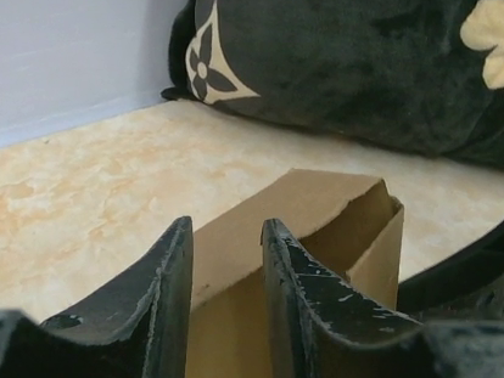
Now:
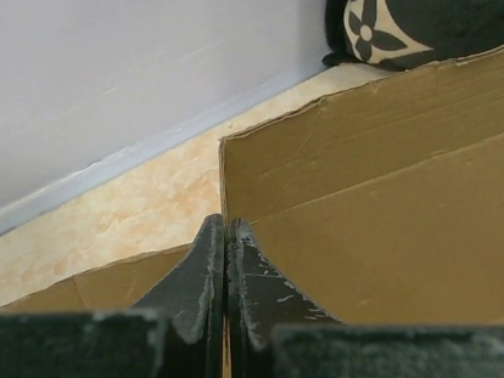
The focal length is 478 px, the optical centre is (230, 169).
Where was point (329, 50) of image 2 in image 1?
[170, 84]
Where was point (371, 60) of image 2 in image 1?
[207, 99]
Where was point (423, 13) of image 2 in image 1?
[251, 58]
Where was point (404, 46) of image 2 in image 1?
[235, 89]
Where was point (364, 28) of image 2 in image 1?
[201, 65]
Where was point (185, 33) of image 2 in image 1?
[7, 31]
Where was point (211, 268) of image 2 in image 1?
on the gripper
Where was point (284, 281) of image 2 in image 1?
on the gripper
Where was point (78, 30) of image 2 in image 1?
out of view
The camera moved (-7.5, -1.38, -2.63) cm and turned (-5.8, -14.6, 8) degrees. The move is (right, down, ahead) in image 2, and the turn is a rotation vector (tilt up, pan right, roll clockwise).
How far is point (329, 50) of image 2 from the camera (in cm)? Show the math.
In image 1: (170, 84)
Lens distortion: small
With the camera's turn undone = (170, 84) rotated by (5.8, 14.6, -8) degrees = (277, 34)
Disparity in x = 277 - 329 = -52 px
Pixels from centre = 277 - 230 = 47 px
Depth = (focal length * move right - pixels from centre * move ahead) / disparity = (478 * (-7.5) - 47 * (-2.63)) / (-52) = (-3585 - (-123.61)) / (-52) = -3461.39 / (-52) = 66.6 cm
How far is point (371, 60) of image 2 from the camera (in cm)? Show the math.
In image 1: (207, 99)
Lens distortion: small
With the camera's turn undone = (207, 99) rotated by (5.8, 14.6, -8) degrees = (317, 42)
Disparity in x = 317 - 371 = -54 px
Pixels from centre = 317 - 230 = 87 px
Depth = (focal length * move right - pixels from centre * move ahead) / disparity = (478 * (-7.5) - 87 * (-2.63)) / (-54) = (-3585 - (-228.81)) / (-54) = -3356.19 / (-54) = 62.2 cm
